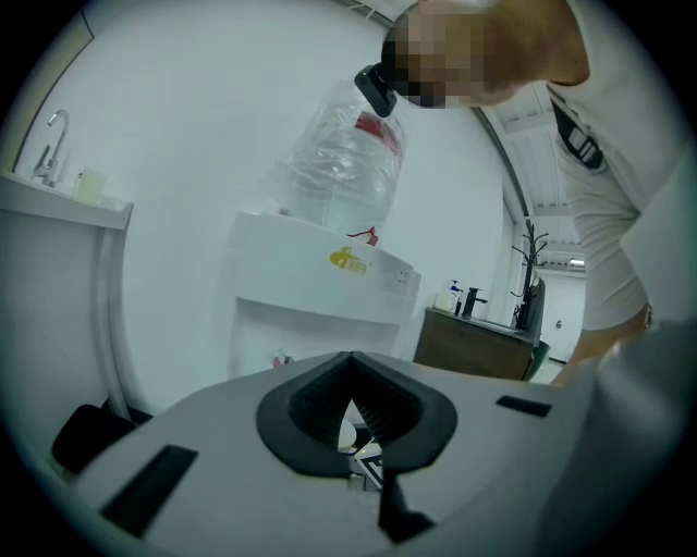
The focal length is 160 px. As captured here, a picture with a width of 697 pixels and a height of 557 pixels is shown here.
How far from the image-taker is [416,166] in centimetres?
61.7

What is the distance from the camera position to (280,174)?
0.29 metres

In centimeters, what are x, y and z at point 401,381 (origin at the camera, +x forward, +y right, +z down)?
(6.9, 2.5, 5.0)

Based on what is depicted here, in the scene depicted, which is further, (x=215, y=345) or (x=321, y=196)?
(x=321, y=196)

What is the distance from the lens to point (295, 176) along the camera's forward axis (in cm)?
25.8

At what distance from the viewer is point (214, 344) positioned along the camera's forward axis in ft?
0.51

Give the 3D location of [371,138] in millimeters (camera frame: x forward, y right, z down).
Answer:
(240, 40, -246)

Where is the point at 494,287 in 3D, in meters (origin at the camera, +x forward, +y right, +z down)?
(1.186, 1.298, 0.102)

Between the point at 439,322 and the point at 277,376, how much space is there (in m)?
0.75

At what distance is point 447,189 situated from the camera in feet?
2.37

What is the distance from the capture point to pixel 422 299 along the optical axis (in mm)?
709

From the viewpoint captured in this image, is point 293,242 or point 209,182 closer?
point 293,242

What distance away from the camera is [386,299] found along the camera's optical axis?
0.788 feet

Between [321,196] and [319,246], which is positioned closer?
[319,246]

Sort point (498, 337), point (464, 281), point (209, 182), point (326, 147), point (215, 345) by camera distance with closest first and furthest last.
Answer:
1. point (215, 345)
2. point (326, 147)
3. point (209, 182)
4. point (498, 337)
5. point (464, 281)

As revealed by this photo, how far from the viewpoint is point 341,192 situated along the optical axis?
25.2 cm

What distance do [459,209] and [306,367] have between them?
1037 mm

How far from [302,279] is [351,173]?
0.618ft

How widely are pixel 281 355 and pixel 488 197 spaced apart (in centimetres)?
156.4

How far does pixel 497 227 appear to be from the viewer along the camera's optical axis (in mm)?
1082

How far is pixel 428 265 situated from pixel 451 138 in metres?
0.83

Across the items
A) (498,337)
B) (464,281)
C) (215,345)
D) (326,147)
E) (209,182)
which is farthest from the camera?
(464,281)

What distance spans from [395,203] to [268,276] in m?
0.56
